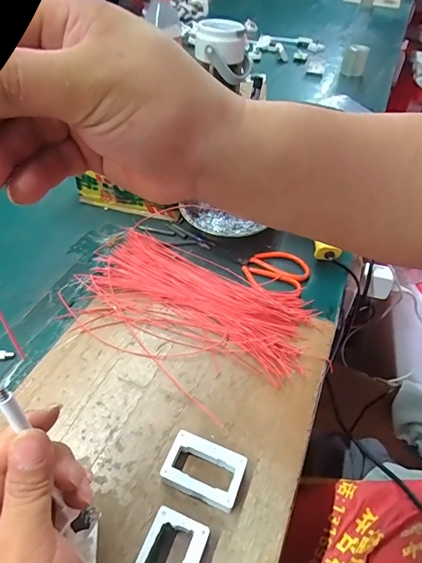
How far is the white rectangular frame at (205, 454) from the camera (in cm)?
30.7
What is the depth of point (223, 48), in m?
0.608
